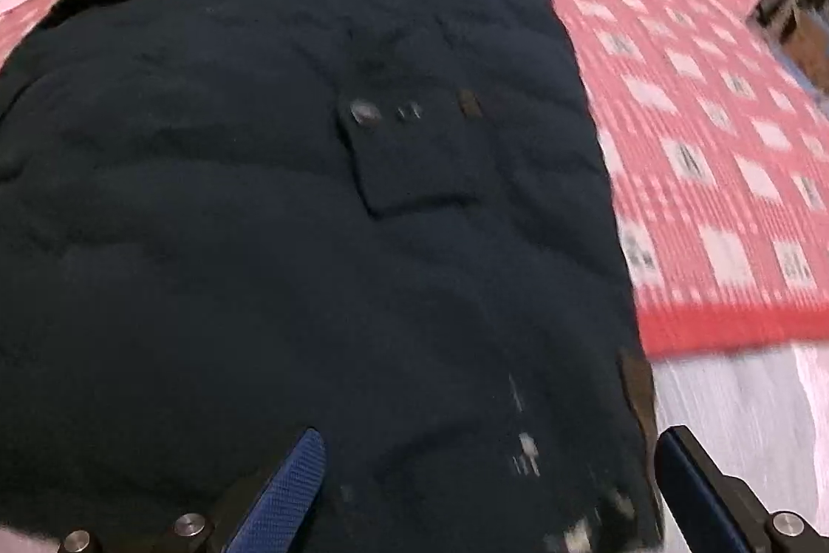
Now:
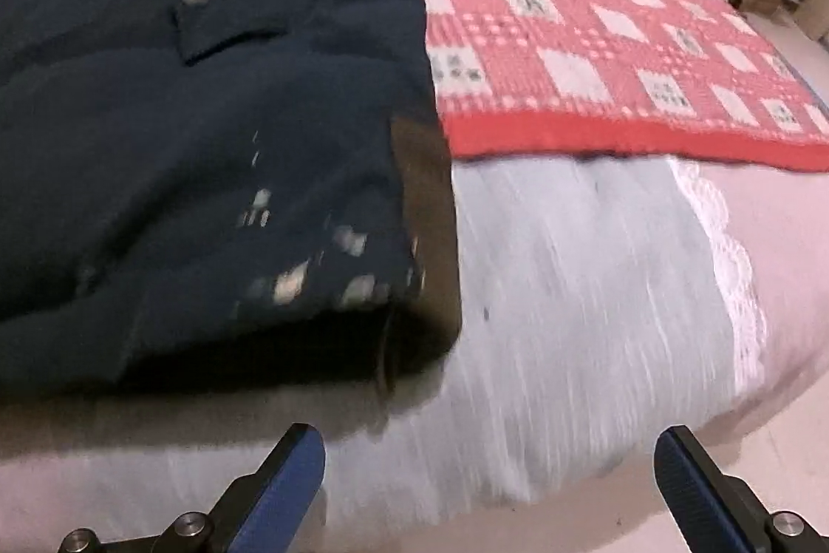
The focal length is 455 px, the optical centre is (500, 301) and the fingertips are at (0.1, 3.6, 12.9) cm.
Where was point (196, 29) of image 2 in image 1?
[377, 167]
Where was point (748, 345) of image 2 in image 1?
[826, 512]
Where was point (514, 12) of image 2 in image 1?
[676, 174]
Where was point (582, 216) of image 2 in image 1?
[727, 417]
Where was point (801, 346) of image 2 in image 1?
out of view
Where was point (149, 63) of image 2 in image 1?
[326, 201]
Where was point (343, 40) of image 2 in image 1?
[547, 227]
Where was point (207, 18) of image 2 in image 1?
[388, 154]
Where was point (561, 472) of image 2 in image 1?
out of view
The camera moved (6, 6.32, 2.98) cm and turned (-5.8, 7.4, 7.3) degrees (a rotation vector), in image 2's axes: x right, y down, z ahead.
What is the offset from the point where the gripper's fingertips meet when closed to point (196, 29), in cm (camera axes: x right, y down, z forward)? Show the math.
Match in image 1: (377, 167)
Lens distortion: too large to triangulate
Depth by eye ≈ 15.6 cm
Right of the camera ≈ -15.0 cm
Down from the camera ≈ -13.4 cm
From the fingertips = (right, down, depth) - fingertips = (-15.0, -13.4, 15.6) - (0.1, 3.6, 12.9) = (-15.1, -17.0, 2.7) cm
Would closing now pinch that exact spot? no
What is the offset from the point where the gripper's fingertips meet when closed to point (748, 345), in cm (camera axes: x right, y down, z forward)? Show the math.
Match in image 1: (826, 512)
Lens distortion: too large to triangulate
Depth by eye ≈ 21.9 cm
Right of the camera ≈ 13.4 cm
Down from the camera ≈ 2.4 cm
From the fingertips = (right, down, depth) - fingertips = (13.4, 2.4, 21.9) - (0.1, 3.6, 12.9) = (13.3, -1.2, 9.0) cm
Would closing now pinch that exact spot? no
